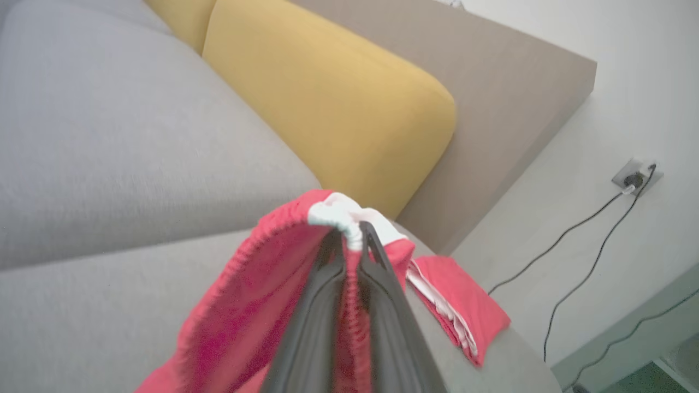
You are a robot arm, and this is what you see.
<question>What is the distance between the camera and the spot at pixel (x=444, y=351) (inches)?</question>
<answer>13.6 inches</answer>
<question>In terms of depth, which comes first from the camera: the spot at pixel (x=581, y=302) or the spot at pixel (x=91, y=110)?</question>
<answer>the spot at pixel (x=91, y=110)</answer>
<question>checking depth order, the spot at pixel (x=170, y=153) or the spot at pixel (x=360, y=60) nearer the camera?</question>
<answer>the spot at pixel (x=170, y=153)</answer>
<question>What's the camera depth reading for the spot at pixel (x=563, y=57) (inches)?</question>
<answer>24.9 inches</answer>
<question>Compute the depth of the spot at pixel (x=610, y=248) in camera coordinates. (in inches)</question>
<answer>31.1 inches</answer>
